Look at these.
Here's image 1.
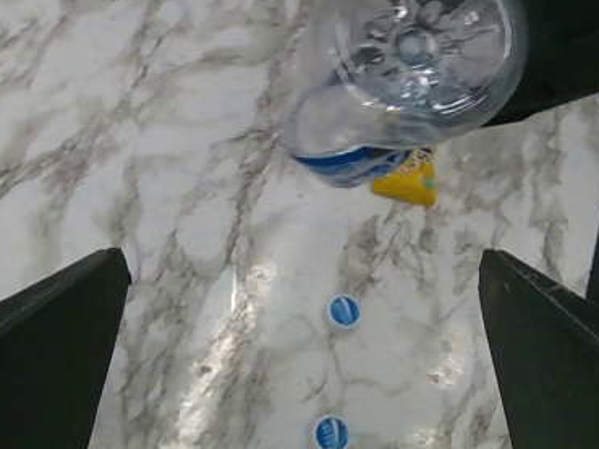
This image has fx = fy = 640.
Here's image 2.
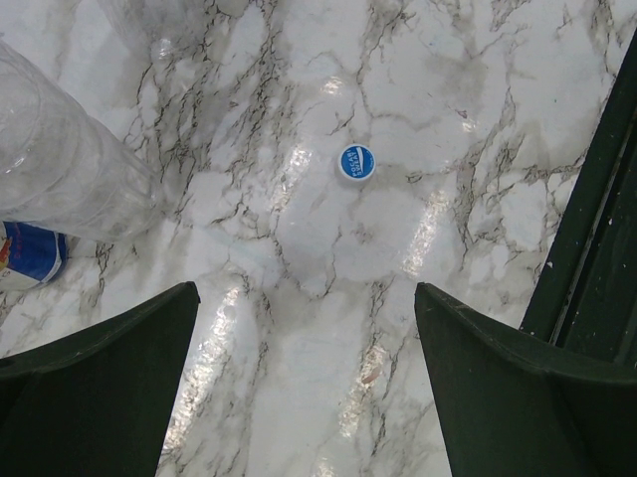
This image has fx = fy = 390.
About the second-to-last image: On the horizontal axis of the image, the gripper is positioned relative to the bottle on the left.
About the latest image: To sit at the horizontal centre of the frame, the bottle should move right.
